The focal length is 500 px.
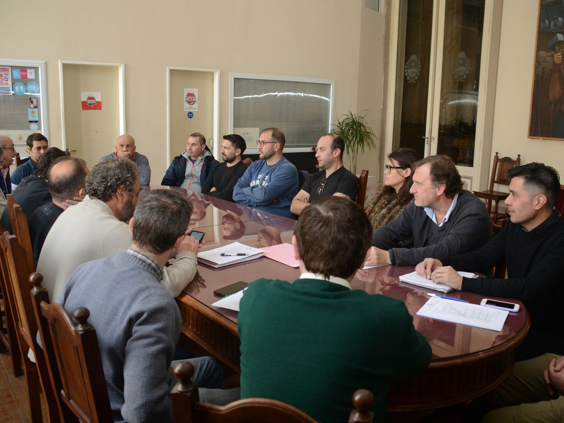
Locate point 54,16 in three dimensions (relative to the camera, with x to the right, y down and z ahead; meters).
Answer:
(-2.53, -2.17, 5.55)

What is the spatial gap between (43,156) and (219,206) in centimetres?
128

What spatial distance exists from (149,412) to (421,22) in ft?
25.8

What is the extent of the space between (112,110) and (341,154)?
11.6 ft

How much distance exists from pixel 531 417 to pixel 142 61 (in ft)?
19.0

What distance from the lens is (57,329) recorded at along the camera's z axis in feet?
4.18

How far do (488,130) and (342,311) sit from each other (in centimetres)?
683

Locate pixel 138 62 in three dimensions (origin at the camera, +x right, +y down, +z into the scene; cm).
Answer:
(-178, -185, 618)

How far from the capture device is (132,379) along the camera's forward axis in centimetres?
128

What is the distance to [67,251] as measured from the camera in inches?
73.4

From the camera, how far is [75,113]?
237 inches

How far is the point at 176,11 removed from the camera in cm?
633

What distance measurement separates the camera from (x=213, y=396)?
153cm

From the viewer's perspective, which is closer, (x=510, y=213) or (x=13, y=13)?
(x=510, y=213)

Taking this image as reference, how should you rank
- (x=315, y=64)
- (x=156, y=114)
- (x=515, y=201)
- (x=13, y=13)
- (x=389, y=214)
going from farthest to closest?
(x=315, y=64), (x=156, y=114), (x=13, y=13), (x=389, y=214), (x=515, y=201)

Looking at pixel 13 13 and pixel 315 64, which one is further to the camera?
pixel 315 64

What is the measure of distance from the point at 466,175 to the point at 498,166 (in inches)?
22.3

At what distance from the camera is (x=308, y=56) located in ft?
24.8

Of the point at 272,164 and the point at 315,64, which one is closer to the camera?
the point at 272,164

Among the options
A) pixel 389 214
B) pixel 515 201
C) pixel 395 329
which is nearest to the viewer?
pixel 395 329

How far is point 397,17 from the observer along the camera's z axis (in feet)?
26.7

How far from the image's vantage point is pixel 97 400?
1.22m

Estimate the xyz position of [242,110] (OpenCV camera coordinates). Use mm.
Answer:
(-562, -1451, 7195)
